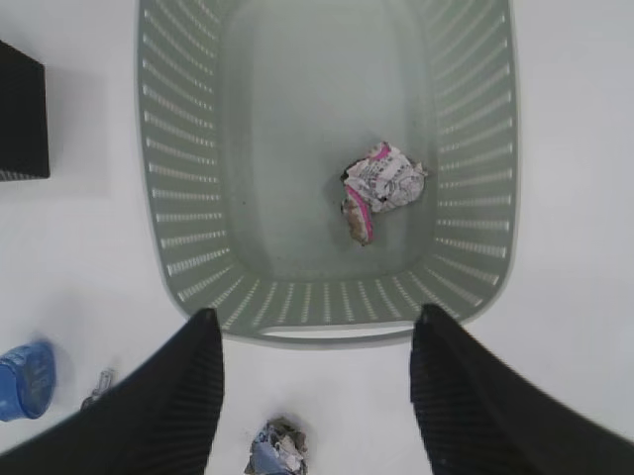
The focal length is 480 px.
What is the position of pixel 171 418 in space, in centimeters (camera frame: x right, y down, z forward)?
(-2.5, 3.4, 8.2)

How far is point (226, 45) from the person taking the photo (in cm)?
29.0

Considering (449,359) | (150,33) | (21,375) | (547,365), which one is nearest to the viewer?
(449,359)

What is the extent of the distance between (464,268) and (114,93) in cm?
22.4

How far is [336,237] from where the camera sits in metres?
0.290

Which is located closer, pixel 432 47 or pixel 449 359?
pixel 449 359

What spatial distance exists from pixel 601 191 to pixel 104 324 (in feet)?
1.002

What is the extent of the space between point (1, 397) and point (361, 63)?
10.59 inches

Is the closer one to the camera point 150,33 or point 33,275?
point 150,33

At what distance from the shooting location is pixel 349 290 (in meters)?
0.265

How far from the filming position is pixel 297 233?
0.952 ft

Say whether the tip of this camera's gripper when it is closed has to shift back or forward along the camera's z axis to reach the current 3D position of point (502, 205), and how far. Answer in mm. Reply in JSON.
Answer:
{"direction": "forward", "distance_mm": 90}

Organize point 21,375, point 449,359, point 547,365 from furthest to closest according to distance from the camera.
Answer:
point 547,365, point 21,375, point 449,359

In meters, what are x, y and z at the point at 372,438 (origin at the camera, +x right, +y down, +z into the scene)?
(0.032, 0.130, 0.289)

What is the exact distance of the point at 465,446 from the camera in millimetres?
84

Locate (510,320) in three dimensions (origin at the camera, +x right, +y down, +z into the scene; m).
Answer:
(0.113, 0.061, 0.290)

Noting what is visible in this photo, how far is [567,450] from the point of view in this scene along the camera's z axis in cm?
6.3

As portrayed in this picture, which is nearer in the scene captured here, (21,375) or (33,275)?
(21,375)

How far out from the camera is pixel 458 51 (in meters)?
0.252

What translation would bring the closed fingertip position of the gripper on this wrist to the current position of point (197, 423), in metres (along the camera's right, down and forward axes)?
(-0.023, 0.015, -0.024)

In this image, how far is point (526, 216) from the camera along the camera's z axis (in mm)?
291

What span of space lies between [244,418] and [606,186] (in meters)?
0.255

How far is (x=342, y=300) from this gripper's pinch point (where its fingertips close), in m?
0.129

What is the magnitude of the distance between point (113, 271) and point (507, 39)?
24.4 cm

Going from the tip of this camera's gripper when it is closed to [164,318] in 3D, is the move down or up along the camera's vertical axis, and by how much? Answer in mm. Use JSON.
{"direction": "down", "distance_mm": 34}

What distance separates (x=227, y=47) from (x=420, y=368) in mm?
238

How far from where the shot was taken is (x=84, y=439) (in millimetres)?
68
